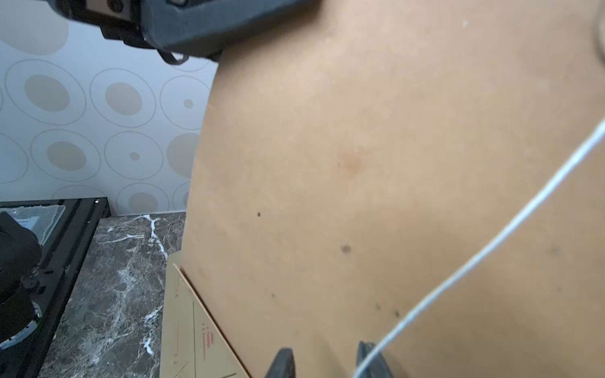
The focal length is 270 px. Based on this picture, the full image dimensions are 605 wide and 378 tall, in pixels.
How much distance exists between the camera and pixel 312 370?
135 mm

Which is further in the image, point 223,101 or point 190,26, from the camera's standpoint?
point 223,101

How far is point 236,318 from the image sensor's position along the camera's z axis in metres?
0.193

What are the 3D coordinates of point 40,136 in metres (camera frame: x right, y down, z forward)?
(-0.486, -0.089, 0.563)

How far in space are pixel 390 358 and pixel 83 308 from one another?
1.584 ft

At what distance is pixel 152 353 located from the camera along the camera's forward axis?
1.219ft

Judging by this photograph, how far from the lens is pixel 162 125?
24.01 inches

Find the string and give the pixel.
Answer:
(526, 212)

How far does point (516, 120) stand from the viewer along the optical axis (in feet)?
0.202

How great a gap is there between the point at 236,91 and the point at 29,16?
57.7 cm

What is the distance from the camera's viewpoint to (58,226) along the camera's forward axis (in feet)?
1.802

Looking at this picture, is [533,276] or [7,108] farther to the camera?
[7,108]

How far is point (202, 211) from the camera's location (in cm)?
18.5

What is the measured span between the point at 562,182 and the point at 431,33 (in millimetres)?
47

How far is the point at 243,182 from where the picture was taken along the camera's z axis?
0.143 metres

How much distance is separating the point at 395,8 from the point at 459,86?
2.8cm

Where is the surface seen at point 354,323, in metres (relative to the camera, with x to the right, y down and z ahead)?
(0.022, 0.053, 0.111)
